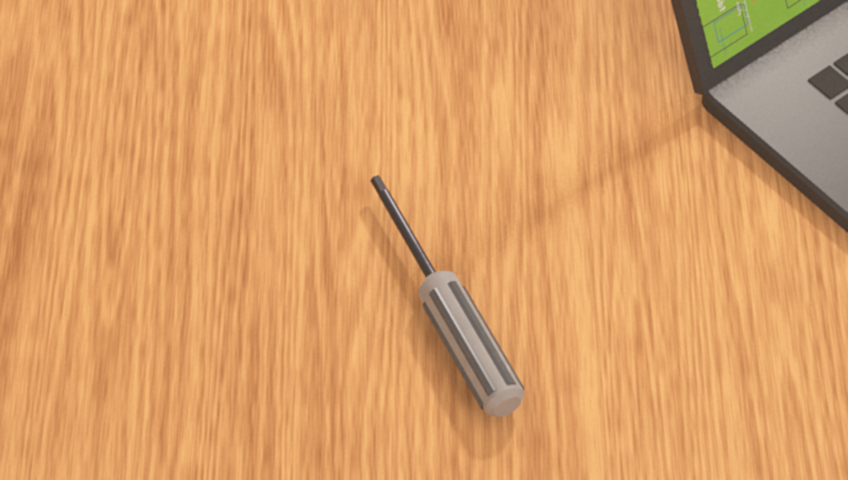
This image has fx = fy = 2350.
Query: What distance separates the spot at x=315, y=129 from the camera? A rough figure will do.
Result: 117 cm
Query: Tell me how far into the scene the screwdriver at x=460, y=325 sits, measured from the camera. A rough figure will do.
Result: 108 cm
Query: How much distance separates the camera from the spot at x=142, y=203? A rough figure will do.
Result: 113 cm
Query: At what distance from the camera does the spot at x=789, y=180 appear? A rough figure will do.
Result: 116 cm
